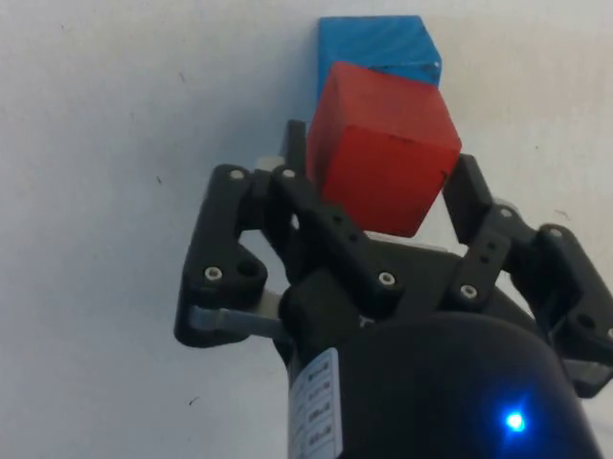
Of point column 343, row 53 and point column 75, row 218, point column 343, row 53 is higher.
